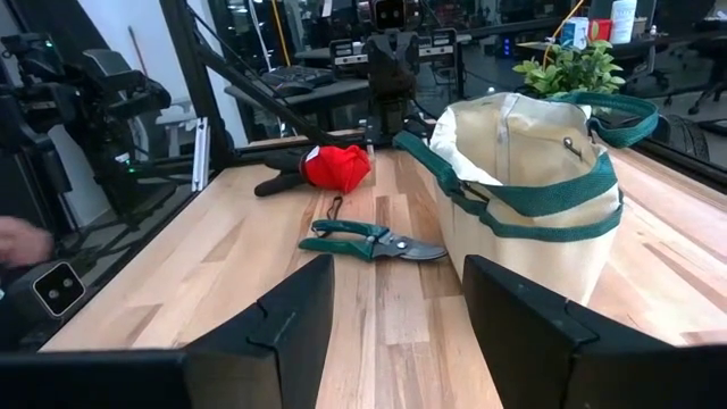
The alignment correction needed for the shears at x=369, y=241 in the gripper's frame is 12 millimetres to the left and 125 millimetres down.
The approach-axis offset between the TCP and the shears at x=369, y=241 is 276 millimetres.
